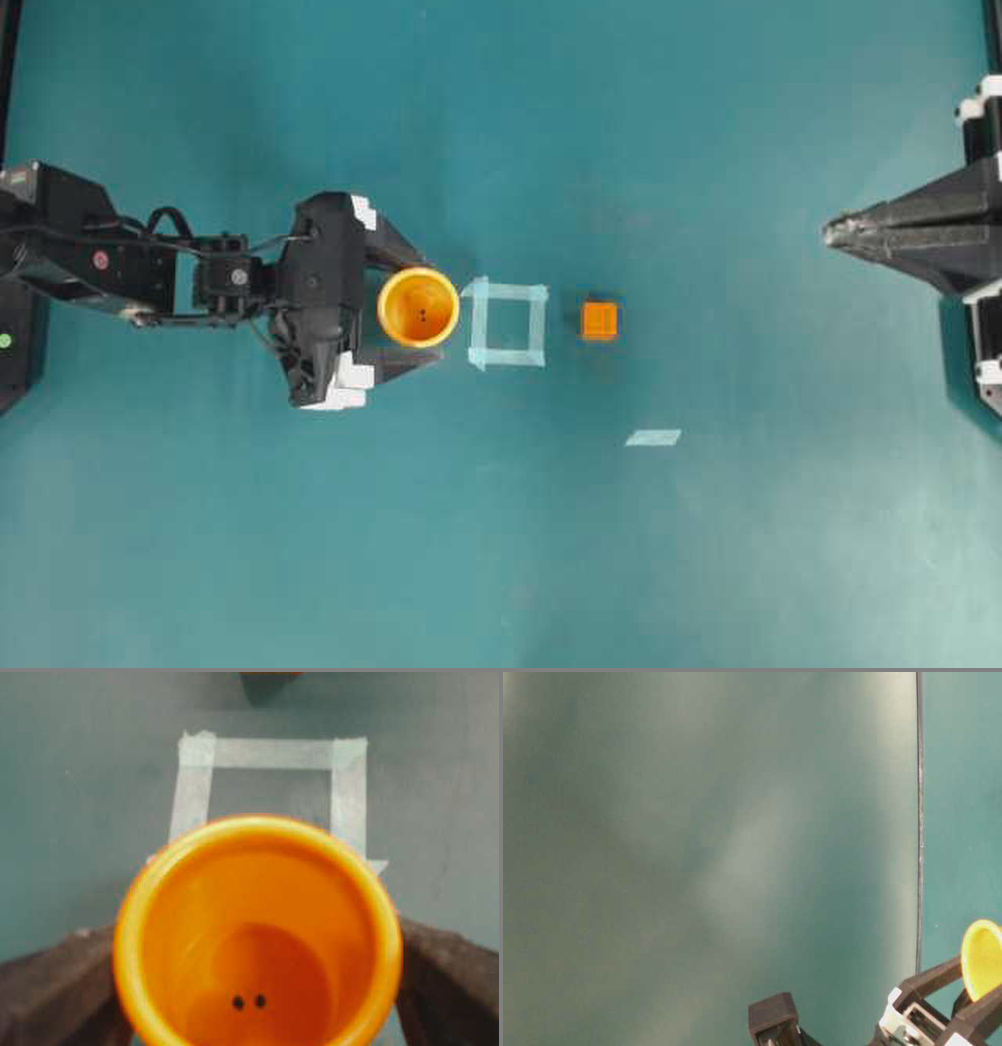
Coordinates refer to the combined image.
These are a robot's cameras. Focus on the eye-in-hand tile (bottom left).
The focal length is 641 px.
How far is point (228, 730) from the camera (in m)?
0.212
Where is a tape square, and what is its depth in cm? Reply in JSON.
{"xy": [266, 752], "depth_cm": 20.7}
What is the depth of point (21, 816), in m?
0.198
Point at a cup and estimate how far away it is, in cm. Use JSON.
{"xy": [258, 956], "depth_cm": 15.6}
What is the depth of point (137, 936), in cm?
12.0
